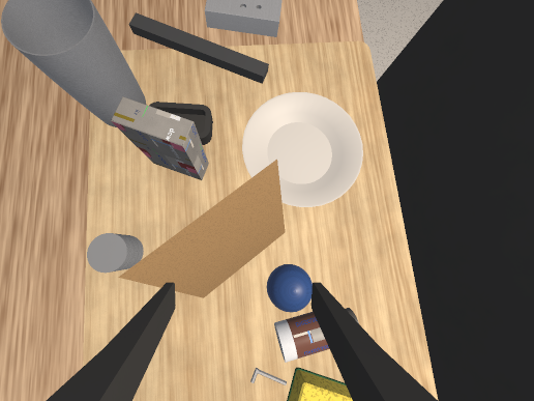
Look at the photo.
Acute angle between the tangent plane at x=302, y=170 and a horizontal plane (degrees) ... 0°
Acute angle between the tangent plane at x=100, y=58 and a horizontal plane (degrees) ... 89°
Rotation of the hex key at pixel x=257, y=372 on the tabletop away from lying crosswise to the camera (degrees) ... 22°
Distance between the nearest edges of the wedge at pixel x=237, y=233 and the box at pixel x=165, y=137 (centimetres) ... 7.4 cm
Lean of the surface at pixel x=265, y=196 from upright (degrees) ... 19°
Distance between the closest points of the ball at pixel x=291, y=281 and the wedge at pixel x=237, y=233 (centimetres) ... 3.2 cm
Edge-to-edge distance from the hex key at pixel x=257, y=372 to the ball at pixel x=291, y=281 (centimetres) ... 8.4 cm
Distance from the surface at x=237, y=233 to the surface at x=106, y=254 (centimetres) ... 16.1 cm
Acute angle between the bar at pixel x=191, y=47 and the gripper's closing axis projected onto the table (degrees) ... 22°
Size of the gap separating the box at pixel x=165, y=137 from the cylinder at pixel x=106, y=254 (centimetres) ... 10.5 cm
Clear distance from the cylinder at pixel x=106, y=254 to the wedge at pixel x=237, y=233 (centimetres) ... 4.9 cm
